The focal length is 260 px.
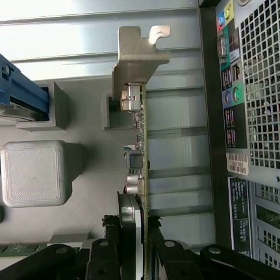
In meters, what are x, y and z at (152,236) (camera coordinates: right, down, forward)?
(0.006, 0.048, 0.125)

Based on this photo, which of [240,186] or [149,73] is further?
[240,186]

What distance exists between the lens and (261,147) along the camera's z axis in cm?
19.5

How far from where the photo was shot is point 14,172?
0.104m

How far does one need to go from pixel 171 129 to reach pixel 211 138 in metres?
0.039

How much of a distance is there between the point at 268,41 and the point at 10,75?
0.536ft

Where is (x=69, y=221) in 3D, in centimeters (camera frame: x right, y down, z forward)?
(-6.9, 8.0, 24.3)

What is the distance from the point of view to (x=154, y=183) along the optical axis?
0.846ft

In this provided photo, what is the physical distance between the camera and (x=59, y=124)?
0.713 feet

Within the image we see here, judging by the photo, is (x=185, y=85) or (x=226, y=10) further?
(x=185, y=85)

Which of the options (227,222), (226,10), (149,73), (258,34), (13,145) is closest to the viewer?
(13,145)

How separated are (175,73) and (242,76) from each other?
6.9 cm

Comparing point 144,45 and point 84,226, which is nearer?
point 144,45

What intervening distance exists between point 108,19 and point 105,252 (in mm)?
227

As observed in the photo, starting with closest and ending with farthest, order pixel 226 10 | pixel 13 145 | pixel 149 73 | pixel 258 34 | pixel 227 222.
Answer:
pixel 13 145
pixel 149 73
pixel 258 34
pixel 226 10
pixel 227 222

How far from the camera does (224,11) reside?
0.762 ft

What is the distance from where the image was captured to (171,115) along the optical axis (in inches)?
10.22

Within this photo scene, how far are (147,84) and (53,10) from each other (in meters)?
0.119

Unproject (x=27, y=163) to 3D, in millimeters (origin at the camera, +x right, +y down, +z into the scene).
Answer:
(-48, 10, 105)

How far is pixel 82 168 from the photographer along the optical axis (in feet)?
0.805

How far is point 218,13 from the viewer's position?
0.797ft

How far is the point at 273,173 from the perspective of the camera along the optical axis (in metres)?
0.180

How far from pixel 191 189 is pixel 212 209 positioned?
0.089 feet
